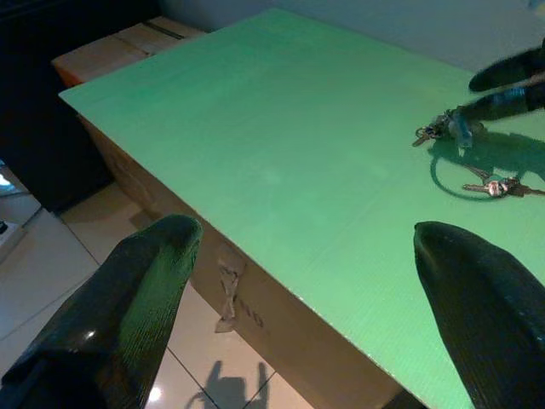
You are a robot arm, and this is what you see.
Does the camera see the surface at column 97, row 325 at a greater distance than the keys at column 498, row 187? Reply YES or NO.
NO
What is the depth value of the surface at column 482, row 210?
roughly 34.6 cm
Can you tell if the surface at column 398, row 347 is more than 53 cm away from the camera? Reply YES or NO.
NO
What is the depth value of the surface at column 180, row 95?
roughly 47.4 cm
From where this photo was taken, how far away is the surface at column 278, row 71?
roughly 51.9 cm
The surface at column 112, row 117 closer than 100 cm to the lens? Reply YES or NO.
YES
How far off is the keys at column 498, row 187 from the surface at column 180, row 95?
roughly 40.9 cm
